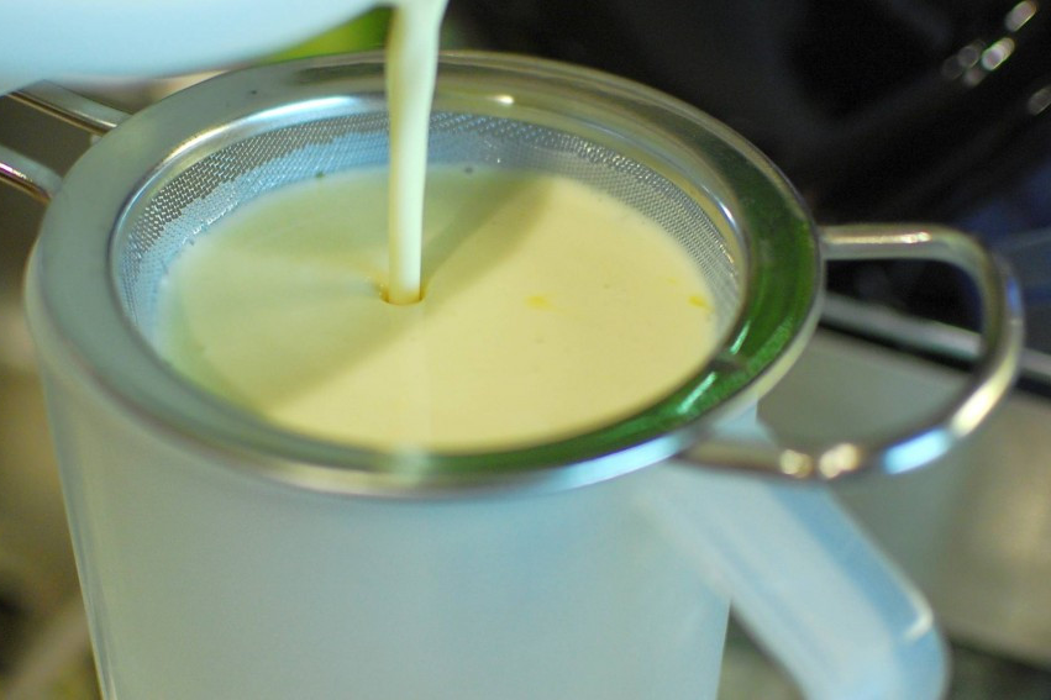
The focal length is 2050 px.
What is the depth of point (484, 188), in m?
0.39
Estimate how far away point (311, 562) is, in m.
0.29
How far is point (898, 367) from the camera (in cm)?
43.8
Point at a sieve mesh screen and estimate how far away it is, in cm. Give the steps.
Pixel: (366, 145)
Edges: (133, 200), (720, 216)
Span in the image = sqrt((720 - 133)**2 + (216 - 200)**2) = 587 px
Physical span ~ 10.6 cm
Depth = focal length * physical span / span in the image = 2050 * 10.6 / 587 = 37.0 cm
